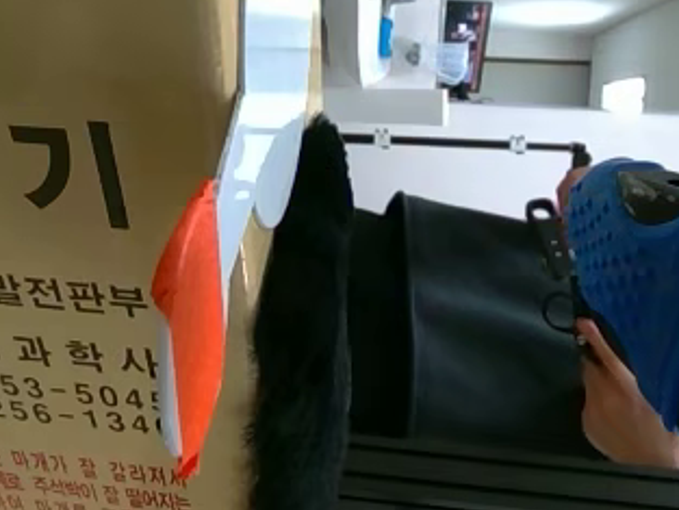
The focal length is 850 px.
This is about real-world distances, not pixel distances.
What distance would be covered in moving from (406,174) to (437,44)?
1.431 ft

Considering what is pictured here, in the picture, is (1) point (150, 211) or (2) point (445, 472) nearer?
(1) point (150, 211)

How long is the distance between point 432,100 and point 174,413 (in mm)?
2143

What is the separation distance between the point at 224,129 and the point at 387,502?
0.752m

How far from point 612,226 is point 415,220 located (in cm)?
99.9

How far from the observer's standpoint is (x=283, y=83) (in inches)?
5.30

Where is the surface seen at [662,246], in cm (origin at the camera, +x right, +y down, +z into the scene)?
(3.4, -0.1, 9.2)

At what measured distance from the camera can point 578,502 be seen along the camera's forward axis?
2.635 ft

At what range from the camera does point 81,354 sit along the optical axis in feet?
0.488

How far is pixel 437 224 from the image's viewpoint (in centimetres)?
109.1

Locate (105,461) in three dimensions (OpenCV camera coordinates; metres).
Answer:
(-0.047, 0.041, 0.171)

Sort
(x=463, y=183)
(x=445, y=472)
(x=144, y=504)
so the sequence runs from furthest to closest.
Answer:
(x=463, y=183)
(x=445, y=472)
(x=144, y=504)

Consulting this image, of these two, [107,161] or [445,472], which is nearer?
[107,161]

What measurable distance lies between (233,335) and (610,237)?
0.063 metres

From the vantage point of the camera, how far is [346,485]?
81.3 centimetres

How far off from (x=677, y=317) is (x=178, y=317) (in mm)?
52

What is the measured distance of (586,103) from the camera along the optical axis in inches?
102.99

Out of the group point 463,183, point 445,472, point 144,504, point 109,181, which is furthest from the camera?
point 463,183

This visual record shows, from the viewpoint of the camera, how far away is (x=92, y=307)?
139 millimetres

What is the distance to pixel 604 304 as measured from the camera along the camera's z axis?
0.350 feet

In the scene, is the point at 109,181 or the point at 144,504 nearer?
the point at 109,181

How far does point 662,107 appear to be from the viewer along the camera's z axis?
8.260 ft

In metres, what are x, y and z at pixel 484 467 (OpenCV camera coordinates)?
(0.133, 0.195, 0.814)
